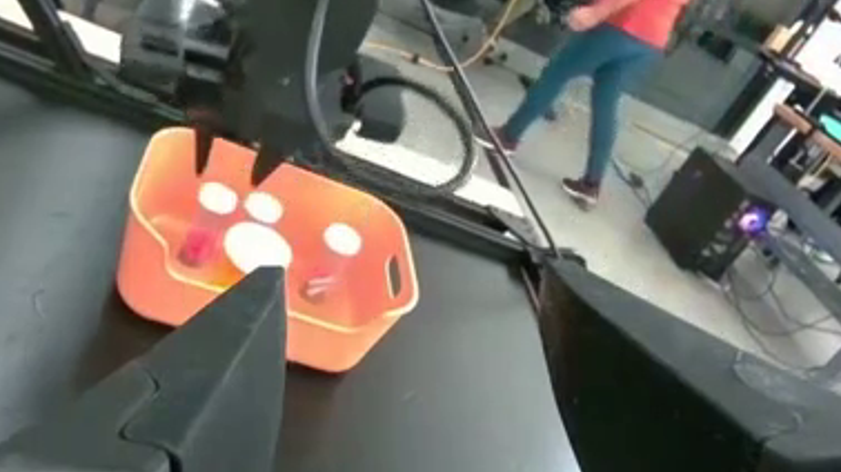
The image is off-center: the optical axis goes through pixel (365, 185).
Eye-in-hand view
Query: Give three numbers, x, y, z, in millimeters: the position of the small bottle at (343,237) relative to the camera, with axes x right, y down, z forward.
Result: (-13, 44, 534)
